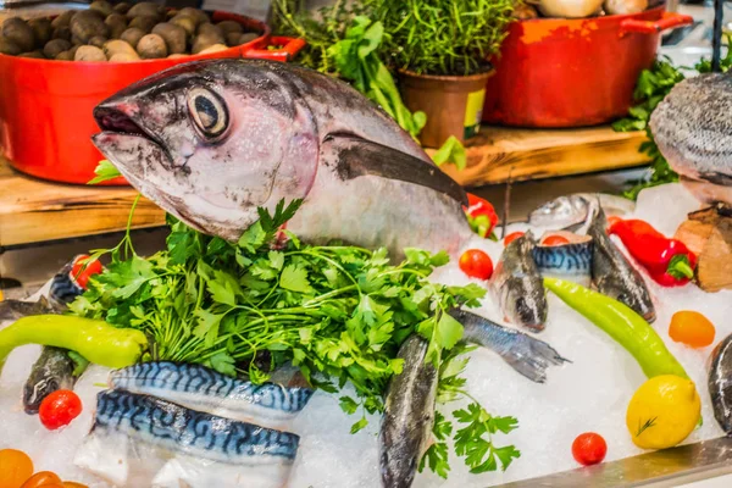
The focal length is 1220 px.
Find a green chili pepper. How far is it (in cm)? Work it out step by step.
Pixel: (620, 327)
Opposite edges: (544, 278), (687, 377)
Size in the image = √((687 - 544)² + (377 - 278)²) = 174 px
Real size ≈ 17.2 cm
Depth = focal length × real size / size in the image = 1220 × 17.2 / 174 = 120.6 cm
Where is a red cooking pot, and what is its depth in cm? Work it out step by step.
Pixel: (574, 67)
Opposite edges: (486, 101), (691, 21)
Size in the image = √((691 - 486)² + (101 - 21)²) = 220 px
Real size ≈ 29.9 cm
Depth = focal length × real size / size in the image = 1220 × 29.9 / 220 = 165.8 cm
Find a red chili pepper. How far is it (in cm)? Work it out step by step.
Pixel: (656, 251)
Opposite edges: (614, 222), (692, 277)
Size in the image = √((692 - 614)² + (277 - 222)²) = 95 px
Real size ≈ 10.4 cm
Depth = focal length × real size / size in the image = 1220 × 10.4 / 95 = 133.6 cm
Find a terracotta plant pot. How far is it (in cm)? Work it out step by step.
Pixel: (445, 104)
Opposite edges: (401, 92), (481, 114)
Size in the image = √((481 - 401)² + (114 - 92)²) = 83 px
Real size ≈ 10.7 cm
Depth = focal length × real size / size in the image = 1220 × 10.7 / 83 = 157.3 cm
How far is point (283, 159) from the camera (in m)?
1.085
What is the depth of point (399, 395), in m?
1.066
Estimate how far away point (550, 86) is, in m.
1.666
